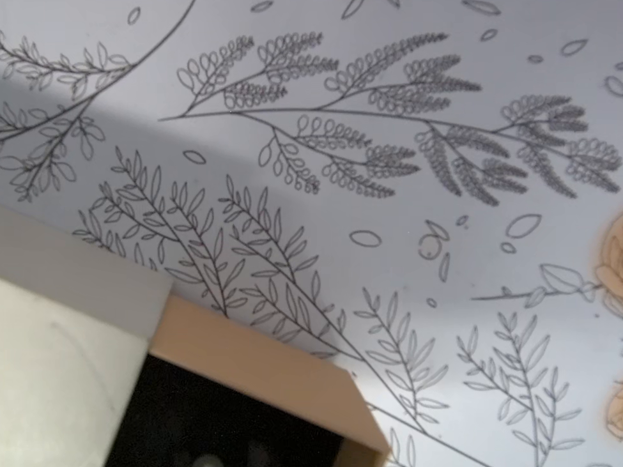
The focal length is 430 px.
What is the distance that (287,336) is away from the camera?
0.382ft

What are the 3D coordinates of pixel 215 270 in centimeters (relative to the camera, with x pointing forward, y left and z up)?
(10.9, 2.5, -0.9)

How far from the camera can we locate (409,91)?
0.111 m

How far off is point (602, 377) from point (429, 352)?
47 mm

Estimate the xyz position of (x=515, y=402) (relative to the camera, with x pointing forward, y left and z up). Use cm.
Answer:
(13.3, -5.3, -4.2)

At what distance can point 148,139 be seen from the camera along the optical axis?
3.91 inches

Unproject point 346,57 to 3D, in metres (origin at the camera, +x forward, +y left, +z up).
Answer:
(0.106, -0.007, 0.039)

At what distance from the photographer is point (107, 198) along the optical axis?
10.0 centimetres

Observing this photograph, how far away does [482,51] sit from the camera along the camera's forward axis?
4.42 inches

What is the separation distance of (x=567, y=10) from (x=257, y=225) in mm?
85

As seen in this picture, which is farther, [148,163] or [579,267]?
[579,267]

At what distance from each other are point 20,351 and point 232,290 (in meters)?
0.053

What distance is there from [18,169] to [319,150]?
75 millimetres

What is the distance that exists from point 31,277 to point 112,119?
42 mm

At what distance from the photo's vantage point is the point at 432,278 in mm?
121

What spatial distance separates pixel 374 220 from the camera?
11.5cm

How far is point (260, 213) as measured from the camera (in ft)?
0.357

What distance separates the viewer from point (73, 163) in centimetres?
9.6

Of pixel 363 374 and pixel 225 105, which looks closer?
pixel 225 105

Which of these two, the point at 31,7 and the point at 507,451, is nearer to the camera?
the point at 31,7
